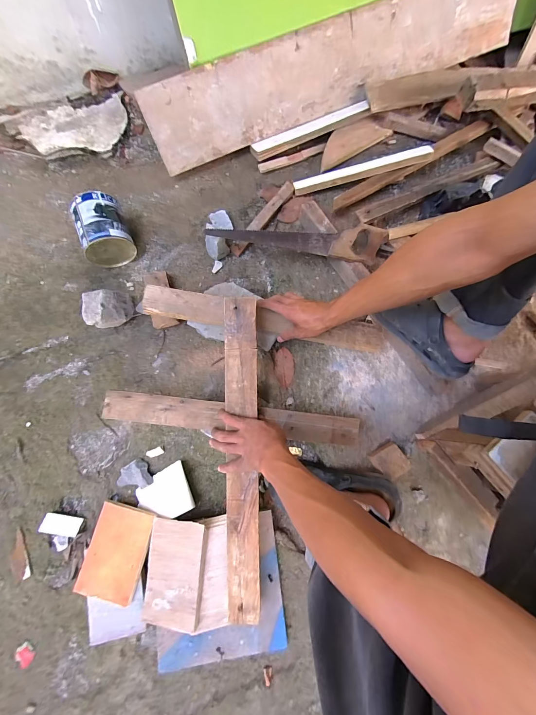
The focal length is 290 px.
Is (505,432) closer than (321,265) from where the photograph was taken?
Yes

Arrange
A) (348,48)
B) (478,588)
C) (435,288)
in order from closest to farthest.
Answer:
(478,588)
(435,288)
(348,48)

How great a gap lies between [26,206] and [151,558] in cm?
90.2

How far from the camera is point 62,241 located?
0.72m

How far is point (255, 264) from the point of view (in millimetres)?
743

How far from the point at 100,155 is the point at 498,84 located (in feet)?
3.28

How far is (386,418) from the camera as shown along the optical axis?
675 mm

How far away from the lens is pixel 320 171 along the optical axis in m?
0.78

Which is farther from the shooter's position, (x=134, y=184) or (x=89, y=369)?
(x=134, y=184)

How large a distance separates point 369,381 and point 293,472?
40.4 centimetres

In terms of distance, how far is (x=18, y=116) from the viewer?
0.76 m

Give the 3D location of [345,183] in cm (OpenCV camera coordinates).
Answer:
(20.5, -46.1, 75.5)

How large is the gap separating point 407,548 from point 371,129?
992mm

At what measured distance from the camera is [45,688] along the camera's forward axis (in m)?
0.55

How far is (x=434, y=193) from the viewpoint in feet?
2.43

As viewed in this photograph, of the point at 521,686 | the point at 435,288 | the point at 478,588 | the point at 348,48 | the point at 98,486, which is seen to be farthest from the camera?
the point at 348,48

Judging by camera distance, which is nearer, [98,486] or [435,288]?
[435,288]

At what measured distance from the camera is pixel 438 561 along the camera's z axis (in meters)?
0.21

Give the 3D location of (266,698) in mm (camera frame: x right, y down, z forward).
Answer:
(-3, 661, 553)

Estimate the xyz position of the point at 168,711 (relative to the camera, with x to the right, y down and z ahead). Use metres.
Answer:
(-0.192, 0.681, 0.548)

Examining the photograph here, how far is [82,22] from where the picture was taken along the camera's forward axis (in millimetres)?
702

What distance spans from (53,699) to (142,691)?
6.71 inches

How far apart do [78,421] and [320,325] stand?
23.09 inches
